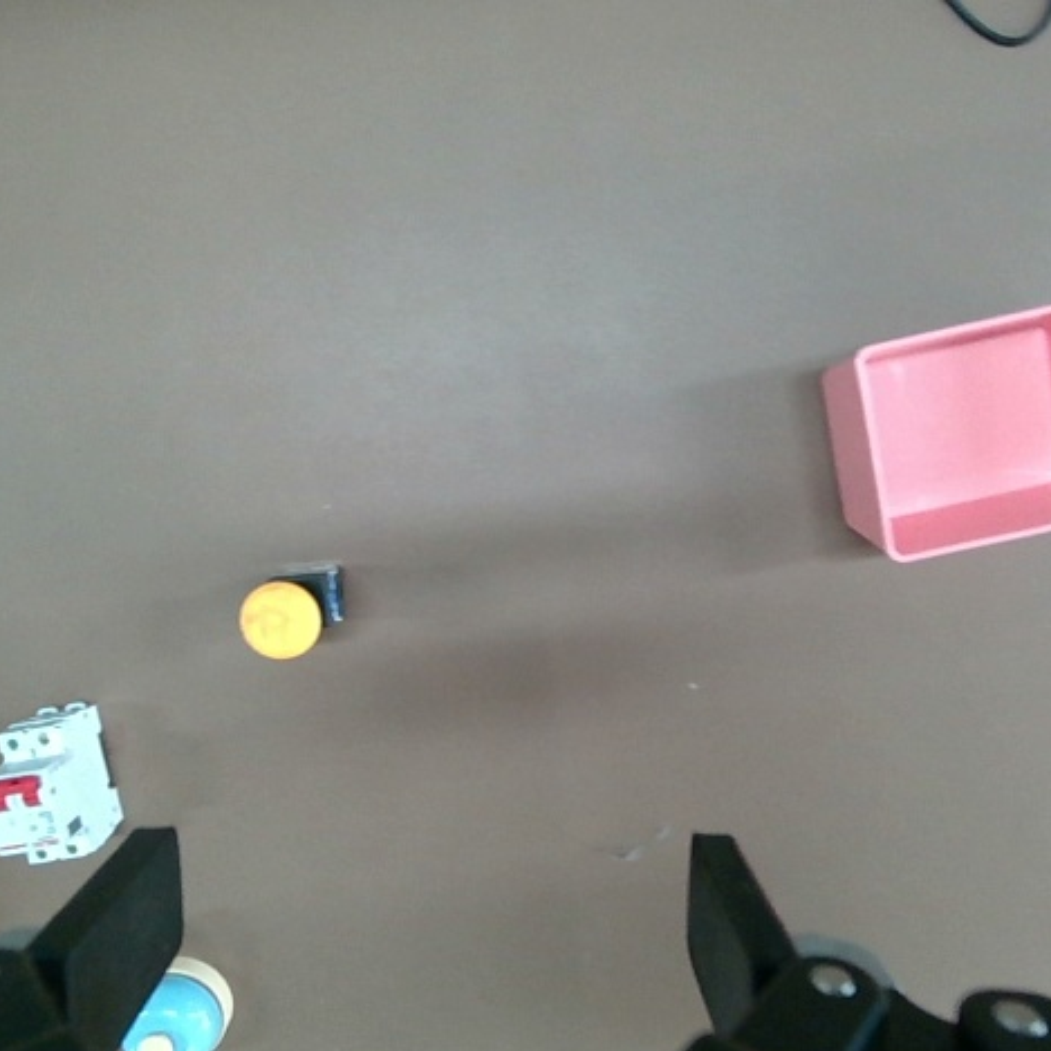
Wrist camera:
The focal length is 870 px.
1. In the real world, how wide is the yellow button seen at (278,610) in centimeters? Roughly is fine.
That'd be about 4 cm.
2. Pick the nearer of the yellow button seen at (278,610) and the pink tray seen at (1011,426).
The closer one is the yellow button.
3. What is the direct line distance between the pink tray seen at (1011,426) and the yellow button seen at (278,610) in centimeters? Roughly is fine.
They're about 42 cm apart.
